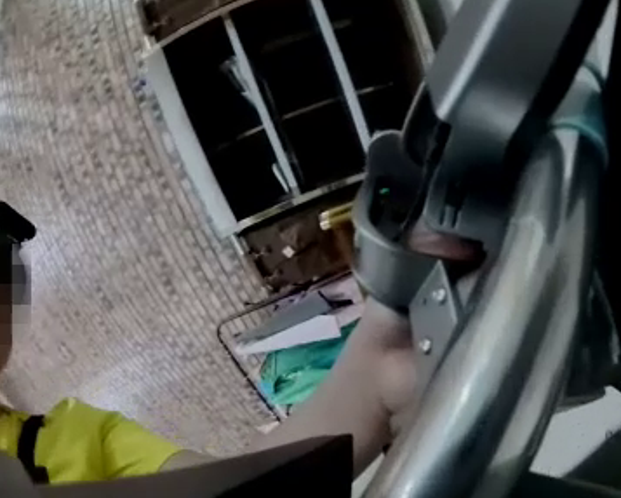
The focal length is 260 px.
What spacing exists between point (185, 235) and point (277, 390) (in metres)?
0.95

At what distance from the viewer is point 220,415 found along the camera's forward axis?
5.805 ft

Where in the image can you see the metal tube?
[508,336]

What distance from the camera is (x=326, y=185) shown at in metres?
0.91

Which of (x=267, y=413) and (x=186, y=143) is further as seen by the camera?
(x=267, y=413)

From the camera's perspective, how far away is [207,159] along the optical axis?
0.91 meters

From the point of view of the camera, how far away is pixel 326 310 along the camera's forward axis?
1049 millimetres

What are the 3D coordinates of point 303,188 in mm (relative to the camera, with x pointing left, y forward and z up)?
(27, 962, 213)

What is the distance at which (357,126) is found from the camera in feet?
2.86

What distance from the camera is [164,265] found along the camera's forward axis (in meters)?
1.49

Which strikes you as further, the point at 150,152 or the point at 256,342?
the point at 150,152

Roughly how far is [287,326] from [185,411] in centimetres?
146.9

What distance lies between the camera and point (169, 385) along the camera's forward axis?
1.72m

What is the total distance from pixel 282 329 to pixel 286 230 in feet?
1.39

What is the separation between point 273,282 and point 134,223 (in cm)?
98.4

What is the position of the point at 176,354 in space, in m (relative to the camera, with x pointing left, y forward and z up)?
(0.926, 1.642, -0.658)

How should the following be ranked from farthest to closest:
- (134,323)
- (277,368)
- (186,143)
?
(134,323) > (277,368) > (186,143)

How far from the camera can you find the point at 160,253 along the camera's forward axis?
147.6 cm
